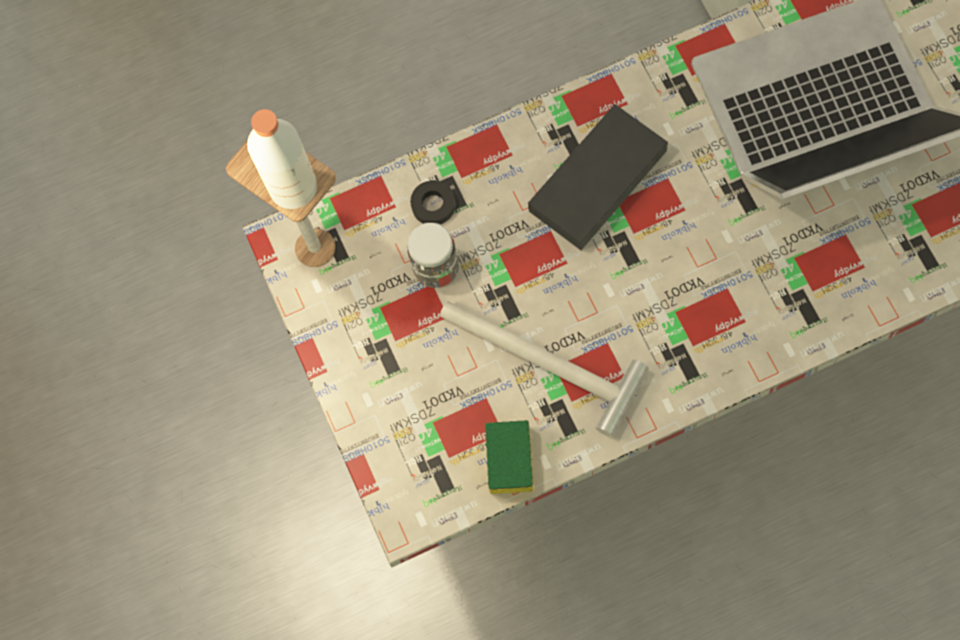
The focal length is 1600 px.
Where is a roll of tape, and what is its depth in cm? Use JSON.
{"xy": [430, 191], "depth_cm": 233.1}
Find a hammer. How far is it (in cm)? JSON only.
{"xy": [558, 366], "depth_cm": 222.6}
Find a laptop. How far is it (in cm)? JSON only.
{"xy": [821, 99], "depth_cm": 234.0}
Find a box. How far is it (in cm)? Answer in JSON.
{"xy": [597, 176], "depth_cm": 230.1}
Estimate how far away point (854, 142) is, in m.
2.270
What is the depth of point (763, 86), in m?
2.352
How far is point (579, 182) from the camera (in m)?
2.300
